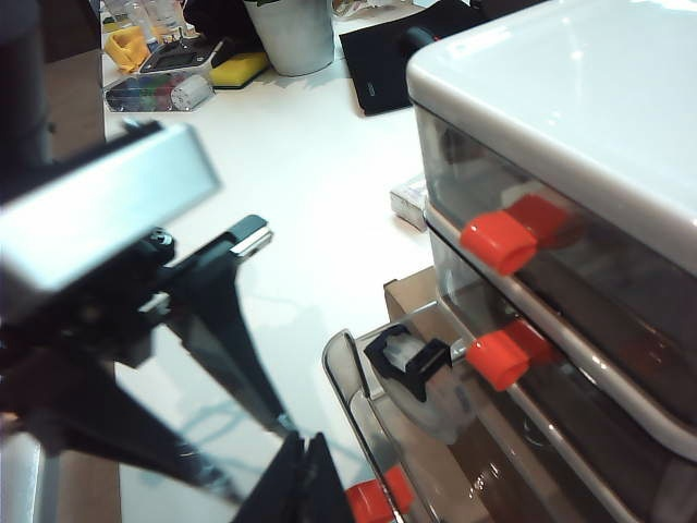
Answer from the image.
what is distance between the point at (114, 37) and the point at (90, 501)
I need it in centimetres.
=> 114.9 cm
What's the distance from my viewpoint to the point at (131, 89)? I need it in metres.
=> 0.950 m
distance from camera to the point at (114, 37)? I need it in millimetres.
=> 1178 mm
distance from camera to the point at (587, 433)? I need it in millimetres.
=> 148 mm
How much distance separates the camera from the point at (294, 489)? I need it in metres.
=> 0.086 m
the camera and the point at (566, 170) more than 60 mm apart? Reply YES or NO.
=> YES
